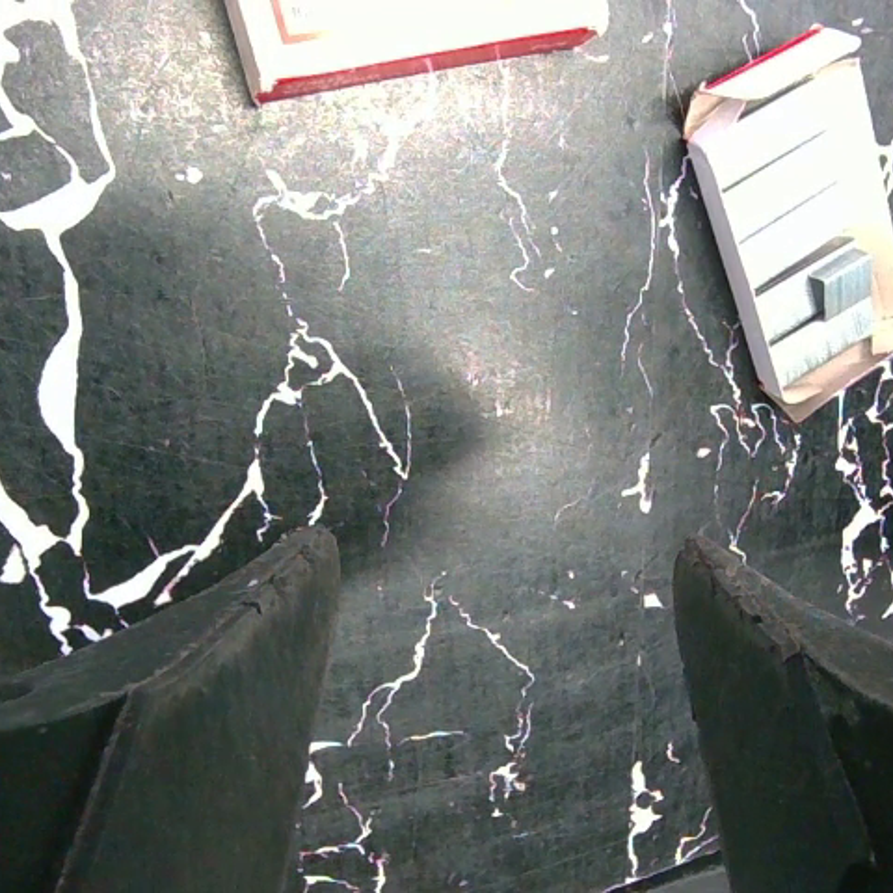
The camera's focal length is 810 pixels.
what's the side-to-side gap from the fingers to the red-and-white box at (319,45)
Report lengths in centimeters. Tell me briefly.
3.1 centimeters left.
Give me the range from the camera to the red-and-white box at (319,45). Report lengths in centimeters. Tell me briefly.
Around 13.7 centimeters.
